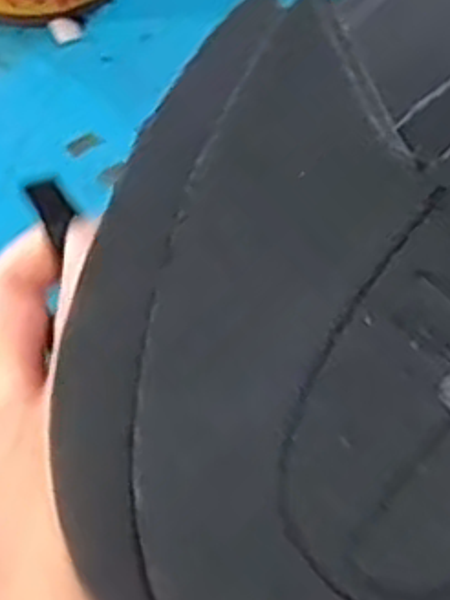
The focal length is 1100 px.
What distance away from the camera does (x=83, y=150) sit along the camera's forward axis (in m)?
0.465

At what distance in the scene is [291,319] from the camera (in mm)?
277

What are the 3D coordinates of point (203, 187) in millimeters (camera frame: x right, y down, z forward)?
(-5, -29, 285)

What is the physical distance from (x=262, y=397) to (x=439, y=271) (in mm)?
59

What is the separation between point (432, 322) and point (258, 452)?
0.058 metres

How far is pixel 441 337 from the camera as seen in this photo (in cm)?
28.5

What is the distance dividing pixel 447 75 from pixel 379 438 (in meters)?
0.107

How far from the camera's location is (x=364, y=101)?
0.984 ft

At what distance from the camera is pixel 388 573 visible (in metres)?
0.259

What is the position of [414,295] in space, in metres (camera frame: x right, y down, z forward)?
(0.048, -0.002, 0.287)

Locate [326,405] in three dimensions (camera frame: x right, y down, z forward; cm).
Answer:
(2.4, 2.5, 27.2)

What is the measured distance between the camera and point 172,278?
0.276 metres

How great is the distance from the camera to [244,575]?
25.4cm

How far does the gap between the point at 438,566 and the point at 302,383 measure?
50mm

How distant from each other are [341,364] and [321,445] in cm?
2.1

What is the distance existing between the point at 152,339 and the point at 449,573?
0.085 m

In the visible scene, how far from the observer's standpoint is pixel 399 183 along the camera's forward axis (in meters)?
0.293

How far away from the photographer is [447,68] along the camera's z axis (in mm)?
314

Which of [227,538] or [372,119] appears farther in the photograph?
[372,119]
